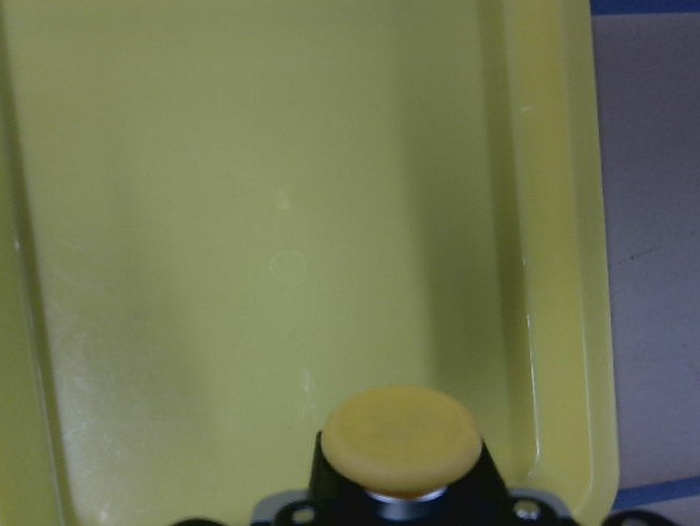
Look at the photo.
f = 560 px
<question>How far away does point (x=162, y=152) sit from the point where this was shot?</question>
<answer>23.6 cm</answer>
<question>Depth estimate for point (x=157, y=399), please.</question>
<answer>24.2 cm</answer>
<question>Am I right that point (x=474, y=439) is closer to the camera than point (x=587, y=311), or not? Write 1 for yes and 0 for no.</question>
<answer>1</answer>
